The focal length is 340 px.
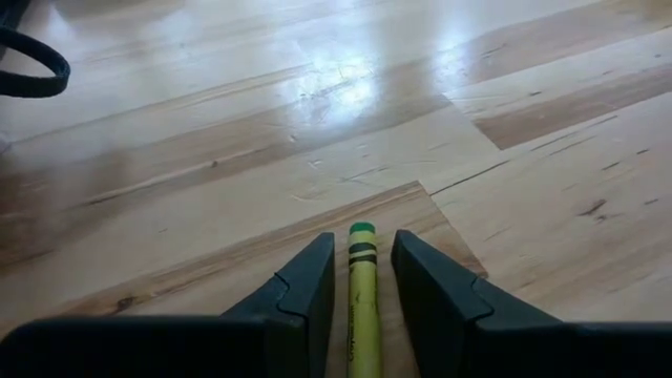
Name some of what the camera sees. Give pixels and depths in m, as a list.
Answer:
- yellow pencil [362, 306]: 0.085 m

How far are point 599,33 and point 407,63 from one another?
0.301 feet

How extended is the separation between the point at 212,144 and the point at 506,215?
0.353 feet

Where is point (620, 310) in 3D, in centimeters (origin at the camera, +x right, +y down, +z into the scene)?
(7.1, 3.0, 8.5)

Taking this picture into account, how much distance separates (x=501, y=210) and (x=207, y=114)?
4.67 inches

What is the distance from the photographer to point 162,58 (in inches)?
6.77

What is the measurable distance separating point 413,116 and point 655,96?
0.092 m

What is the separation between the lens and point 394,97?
14.0 cm

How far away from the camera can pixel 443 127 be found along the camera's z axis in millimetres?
128

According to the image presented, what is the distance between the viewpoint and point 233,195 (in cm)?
11.7

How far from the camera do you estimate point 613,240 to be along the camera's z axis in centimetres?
9.6

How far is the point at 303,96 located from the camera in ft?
0.476

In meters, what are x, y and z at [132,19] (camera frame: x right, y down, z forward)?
(-0.123, -0.103, 0.200)

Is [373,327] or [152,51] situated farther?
[152,51]

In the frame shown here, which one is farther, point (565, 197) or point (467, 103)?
point (467, 103)

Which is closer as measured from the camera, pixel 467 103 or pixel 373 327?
pixel 373 327

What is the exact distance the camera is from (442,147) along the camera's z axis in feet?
0.400

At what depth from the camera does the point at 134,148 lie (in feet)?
0.440
